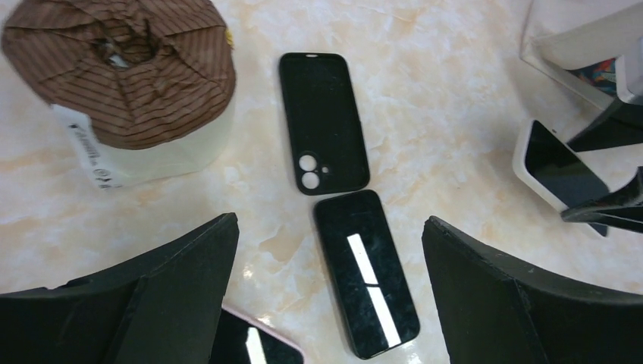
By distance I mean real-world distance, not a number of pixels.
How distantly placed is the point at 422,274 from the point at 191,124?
10.19 inches

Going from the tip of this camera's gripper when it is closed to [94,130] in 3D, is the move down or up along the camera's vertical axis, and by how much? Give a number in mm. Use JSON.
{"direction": "up", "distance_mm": 48}

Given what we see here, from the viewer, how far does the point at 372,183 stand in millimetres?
341

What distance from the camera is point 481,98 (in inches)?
16.27

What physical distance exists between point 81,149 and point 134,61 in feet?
0.209

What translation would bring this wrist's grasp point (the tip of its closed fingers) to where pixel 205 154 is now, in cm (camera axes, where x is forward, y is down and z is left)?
(11.6, -4.2, 9.8)

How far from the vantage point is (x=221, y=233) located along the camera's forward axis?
0.128 metres

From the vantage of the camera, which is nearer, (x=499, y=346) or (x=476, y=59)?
(x=499, y=346)

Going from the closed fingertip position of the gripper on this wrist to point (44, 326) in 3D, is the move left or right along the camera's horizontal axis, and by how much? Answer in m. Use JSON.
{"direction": "left", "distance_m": 0.045}

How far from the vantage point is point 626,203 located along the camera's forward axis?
265 millimetres

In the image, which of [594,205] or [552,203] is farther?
[552,203]

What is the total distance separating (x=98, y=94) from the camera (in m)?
0.179

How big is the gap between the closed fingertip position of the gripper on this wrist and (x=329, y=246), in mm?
162

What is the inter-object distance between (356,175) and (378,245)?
7.3 cm

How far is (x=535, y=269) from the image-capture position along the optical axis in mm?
87

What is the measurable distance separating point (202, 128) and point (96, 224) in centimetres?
13.8

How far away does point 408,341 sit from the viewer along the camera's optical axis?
31.1 cm

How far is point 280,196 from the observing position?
0.311 m

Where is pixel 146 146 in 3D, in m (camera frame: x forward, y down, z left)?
(0.194, -0.021, 0.107)

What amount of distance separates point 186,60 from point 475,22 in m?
0.406

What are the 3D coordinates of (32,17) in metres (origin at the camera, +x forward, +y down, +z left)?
(0.175, -0.089, 0.159)

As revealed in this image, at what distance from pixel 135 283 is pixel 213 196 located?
0.747 feet

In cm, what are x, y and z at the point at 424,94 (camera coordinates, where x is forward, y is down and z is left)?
(38.8, -10.4, -11.6)

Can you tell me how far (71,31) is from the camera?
18.1 centimetres

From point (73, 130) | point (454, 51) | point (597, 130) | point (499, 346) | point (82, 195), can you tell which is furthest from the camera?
point (454, 51)

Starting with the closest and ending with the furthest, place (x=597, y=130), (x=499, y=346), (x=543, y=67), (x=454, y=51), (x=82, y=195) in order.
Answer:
(x=499, y=346) < (x=82, y=195) < (x=597, y=130) < (x=454, y=51) < (x=543, y=67)

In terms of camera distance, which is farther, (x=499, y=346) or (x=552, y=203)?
(x=552, y=203)
